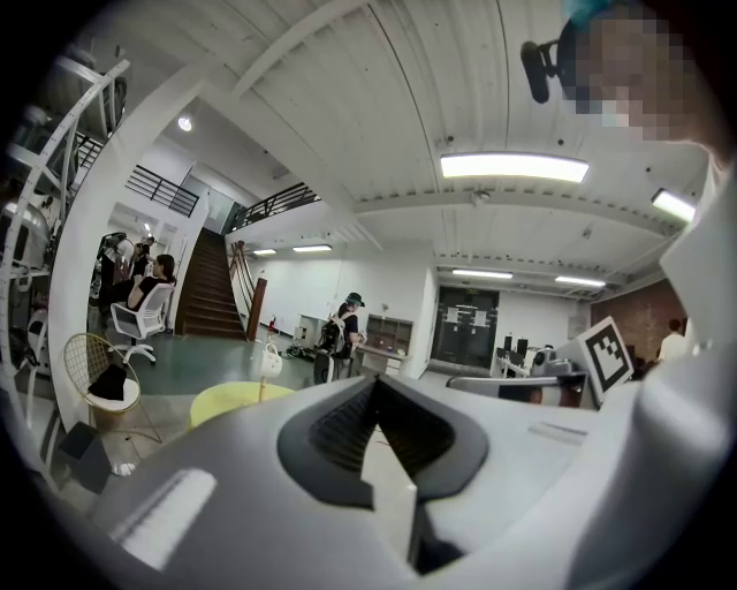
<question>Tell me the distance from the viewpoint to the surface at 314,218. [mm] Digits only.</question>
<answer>2820</answer>
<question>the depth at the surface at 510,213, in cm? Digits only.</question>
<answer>182.7</answer>
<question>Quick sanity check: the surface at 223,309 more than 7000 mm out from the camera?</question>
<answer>No.</answer>
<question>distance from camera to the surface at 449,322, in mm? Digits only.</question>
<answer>5126</answer>
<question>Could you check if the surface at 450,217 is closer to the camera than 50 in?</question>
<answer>No.</answer>
